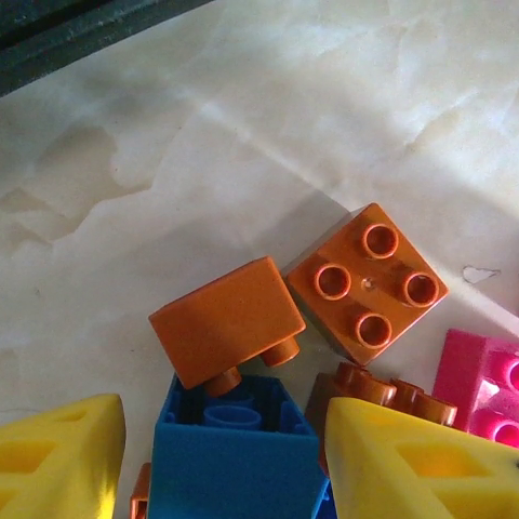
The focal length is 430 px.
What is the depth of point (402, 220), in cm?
13.1
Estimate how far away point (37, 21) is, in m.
0.095
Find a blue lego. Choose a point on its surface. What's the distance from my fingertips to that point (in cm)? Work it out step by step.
Where the fingertips would meet: at (225, 418), depth ~ 9.4 cm
Blue lego: at (235, 454), depth ~ 8.0 cm
Ahead = object depth - fingertip depth = 8.0 - 9.4 = -1.4 cm
Right of the fingertips ~ 0.2 cm
Down from the fingertips ~ 0.2 cm
Distance = sqrt(ahead**2 + right**2 + down**2) = sqrt((-1.4)**2 + 0.2**2 + 0.2**2) = 1.4 cm
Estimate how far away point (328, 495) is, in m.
0.105
